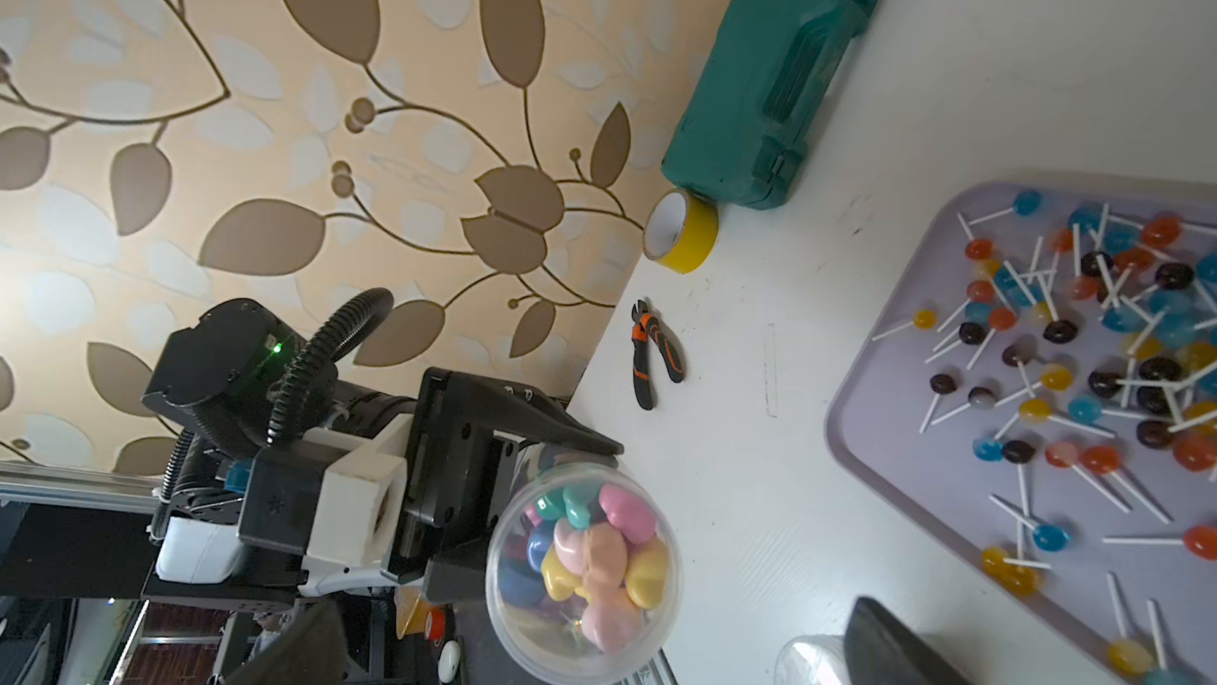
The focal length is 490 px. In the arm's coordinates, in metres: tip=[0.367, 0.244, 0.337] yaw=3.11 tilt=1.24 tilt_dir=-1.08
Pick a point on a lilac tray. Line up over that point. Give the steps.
Lilac tray: pixel (928, 476)
Going straight down, the gripper lands at: (1100, 639)
Offset right in the image ≈ -0.055 m
Offset up in the image ≈ 0.092 m
Image right, in the arm's axes = (cos(yaw), sin(yaw)) = (cos(3.11), sin(3.11)) = (-1.000, 0.032)
Image up, in the arm's axes = (-sin(yaw), cos(yaw)) = (-0.032, -1.000)
Move = offset right * image right + offset up * image up = -0.055 * (-1.000, 0.032) + 0.092 * (-0.032, -1.000) = (0.052, -0.094) m
New position = tip + move = (0.367, 0.244) + (0.052, -0.094) = (0.419, 0.150) m
Length of the move = sqrt(0.052^2 + (-0.094)^2) = 0.107 m
Lined up before the move (within 0.02 m)? 0.107 >= 0.02, so no
